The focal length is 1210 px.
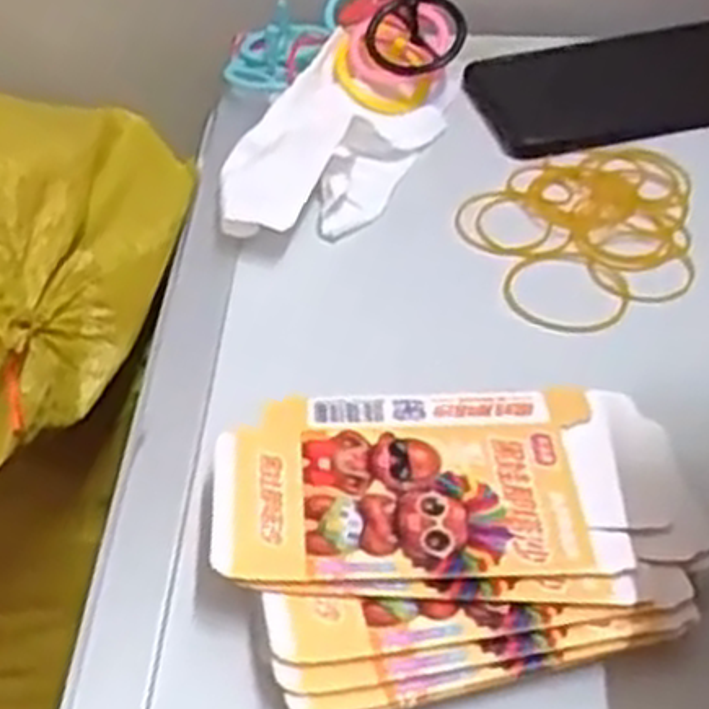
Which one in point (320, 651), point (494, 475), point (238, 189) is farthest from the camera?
point (238, 189)

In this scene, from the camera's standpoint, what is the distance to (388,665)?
374mm

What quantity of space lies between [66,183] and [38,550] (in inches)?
10.91

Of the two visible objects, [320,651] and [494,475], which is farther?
[494,475]

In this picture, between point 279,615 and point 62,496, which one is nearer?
point 279,615

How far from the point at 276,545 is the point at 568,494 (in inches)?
3.84

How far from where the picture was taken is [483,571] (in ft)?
1.270

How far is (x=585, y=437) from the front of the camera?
433 mm

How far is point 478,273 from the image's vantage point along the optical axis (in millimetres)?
539

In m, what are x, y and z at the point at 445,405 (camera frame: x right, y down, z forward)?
(0.032, 0.018, 0.440)

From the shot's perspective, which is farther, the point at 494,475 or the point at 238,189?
the point at 238,189

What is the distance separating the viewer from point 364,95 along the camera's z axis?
617 millimetres

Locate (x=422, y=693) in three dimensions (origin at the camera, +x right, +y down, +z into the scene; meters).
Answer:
(0.020, 0.102, 0.375)

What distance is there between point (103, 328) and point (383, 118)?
17.4cm

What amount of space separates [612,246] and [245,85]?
0.212 metres

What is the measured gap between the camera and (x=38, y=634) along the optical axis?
76.4 cm

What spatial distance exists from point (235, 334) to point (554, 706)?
203 mm

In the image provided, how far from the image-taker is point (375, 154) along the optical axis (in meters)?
0.578

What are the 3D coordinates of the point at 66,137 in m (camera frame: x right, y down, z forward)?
(-0.156, -0.118, 0.643)

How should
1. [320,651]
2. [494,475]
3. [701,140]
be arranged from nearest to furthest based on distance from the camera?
[320,651] < [494,475] < [701,140]

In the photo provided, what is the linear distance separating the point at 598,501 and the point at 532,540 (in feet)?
0.099

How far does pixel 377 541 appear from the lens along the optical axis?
0.394 m

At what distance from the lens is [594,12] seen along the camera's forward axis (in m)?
0.732
